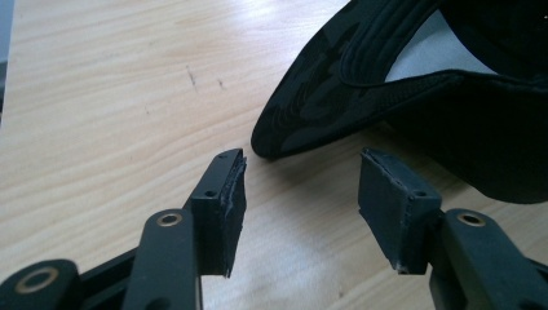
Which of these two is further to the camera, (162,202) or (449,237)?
(162,202)

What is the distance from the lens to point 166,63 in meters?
0.258

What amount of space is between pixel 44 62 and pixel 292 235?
0.286 metres

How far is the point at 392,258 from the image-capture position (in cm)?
8.0

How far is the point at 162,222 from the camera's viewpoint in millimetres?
68

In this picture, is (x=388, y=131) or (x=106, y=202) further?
(x=388, y=131)

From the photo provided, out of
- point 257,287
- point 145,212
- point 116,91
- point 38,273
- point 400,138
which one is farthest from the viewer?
point 116,91

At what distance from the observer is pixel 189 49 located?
0.885ft

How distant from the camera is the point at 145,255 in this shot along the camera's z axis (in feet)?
0.188

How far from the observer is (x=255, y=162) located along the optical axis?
190mm

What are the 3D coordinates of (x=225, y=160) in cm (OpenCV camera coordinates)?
(-1.6, 0.2, 9.4)

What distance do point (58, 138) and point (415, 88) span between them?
237 mm

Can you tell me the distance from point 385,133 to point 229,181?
0.152m

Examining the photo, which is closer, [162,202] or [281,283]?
[281,283]

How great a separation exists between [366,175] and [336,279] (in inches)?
2.90

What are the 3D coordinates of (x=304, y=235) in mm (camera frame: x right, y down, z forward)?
(17, 45, 158)

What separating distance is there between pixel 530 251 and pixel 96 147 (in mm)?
277

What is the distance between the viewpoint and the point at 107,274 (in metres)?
0.064

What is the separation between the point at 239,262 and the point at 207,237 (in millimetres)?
84

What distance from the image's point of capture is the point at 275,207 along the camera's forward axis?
0.170m

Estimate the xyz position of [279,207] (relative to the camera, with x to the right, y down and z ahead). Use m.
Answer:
(0.003, 0.031, 0.169)

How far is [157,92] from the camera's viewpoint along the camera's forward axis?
0.771 feet

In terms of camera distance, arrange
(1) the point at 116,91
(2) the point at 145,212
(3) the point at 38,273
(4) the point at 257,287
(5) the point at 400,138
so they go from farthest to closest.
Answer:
1. (1) the point at 116,91
2. (5) the point at 400,138
3. (2) the point at 145,212
4. (4) the point at 257,287
5. (3) the point at 38,273
